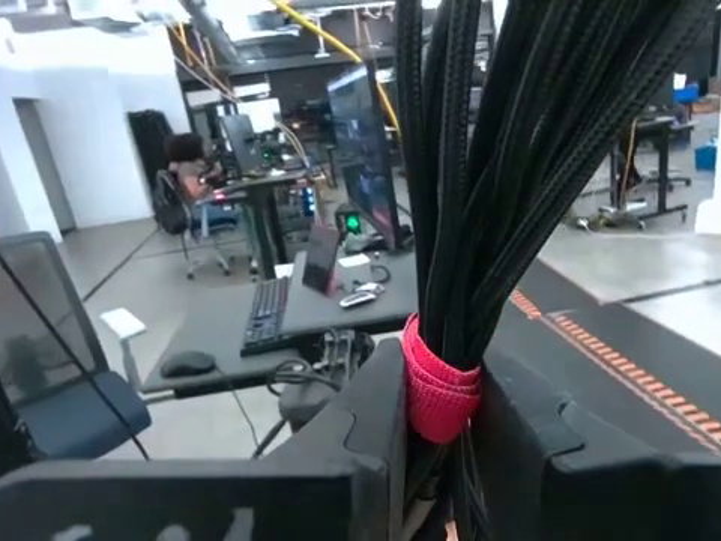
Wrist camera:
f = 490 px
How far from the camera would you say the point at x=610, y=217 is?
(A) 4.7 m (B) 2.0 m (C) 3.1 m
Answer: (A) 4.7 m
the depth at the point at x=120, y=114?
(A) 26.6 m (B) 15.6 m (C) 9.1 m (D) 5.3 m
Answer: (D) 5.3 m
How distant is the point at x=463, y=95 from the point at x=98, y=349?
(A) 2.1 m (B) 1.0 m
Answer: (A) 2.1 m
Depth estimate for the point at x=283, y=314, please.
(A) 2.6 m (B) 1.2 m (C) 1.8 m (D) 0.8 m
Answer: (B) 1.2 m
